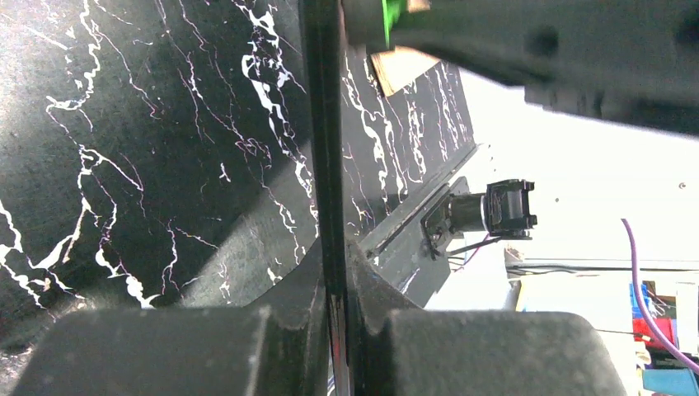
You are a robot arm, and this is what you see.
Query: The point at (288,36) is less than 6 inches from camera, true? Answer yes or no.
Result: No
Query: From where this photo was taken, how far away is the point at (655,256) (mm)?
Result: 712 millimeters
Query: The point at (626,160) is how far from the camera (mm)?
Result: 678 millimeters
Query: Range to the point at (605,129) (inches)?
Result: 26.6 inches
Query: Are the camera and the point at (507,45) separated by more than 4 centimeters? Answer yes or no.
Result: Yes
